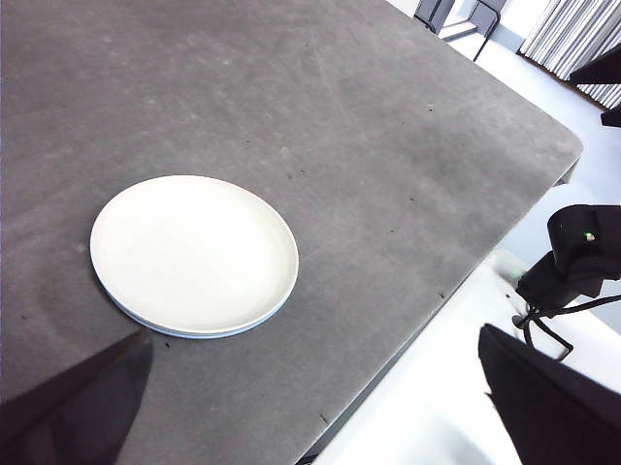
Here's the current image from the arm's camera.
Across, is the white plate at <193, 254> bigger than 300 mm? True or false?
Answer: false
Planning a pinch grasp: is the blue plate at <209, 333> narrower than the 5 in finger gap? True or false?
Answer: false
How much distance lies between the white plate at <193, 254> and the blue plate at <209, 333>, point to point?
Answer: I get 10.2 cm.
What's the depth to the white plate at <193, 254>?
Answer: About 47.7 cm.
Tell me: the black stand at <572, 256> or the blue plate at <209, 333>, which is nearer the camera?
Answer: The blue plate is closest.
